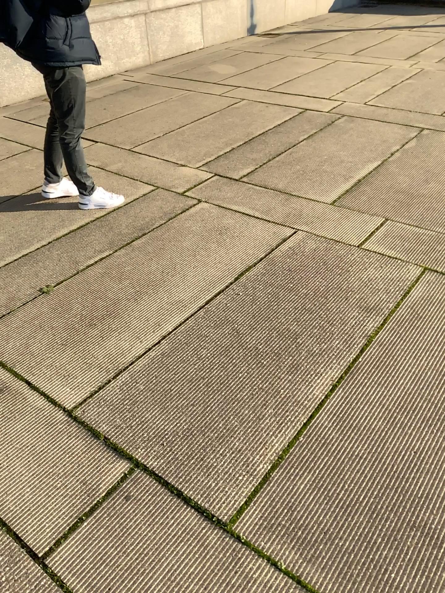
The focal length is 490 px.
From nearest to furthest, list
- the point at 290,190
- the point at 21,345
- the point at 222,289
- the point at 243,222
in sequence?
the point at 21,345, the point at 222,289, the point at 243,222, the point at 290,190

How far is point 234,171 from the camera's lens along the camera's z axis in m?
3.65

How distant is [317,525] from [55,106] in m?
2.51

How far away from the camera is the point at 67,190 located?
3.47 meters

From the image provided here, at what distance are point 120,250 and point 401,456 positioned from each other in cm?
184

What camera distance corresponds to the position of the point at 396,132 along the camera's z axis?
13.9ft

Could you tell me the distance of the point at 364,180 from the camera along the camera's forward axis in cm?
341

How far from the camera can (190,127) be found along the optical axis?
4.57 metres

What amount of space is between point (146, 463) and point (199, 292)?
101 cm

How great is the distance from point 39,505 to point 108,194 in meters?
2.27

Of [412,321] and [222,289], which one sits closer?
[412,321]

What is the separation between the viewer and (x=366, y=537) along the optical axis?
1.41 meters

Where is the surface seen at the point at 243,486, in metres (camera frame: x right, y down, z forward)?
(0.07, 0.63, 1.56)

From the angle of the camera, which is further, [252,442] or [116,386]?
[116,386]

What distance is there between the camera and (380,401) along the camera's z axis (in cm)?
182

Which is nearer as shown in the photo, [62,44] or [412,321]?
[412,321]

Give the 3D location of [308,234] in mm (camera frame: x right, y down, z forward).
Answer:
(506, -328, 2859)

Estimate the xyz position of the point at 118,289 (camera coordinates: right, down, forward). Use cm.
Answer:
(-53, 0, 249)

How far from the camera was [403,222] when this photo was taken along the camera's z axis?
115 inches

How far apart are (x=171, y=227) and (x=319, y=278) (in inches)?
40.1

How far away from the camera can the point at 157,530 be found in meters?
1.45

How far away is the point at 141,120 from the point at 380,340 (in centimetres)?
365

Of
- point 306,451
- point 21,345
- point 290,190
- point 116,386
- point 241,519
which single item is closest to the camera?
point 241,519
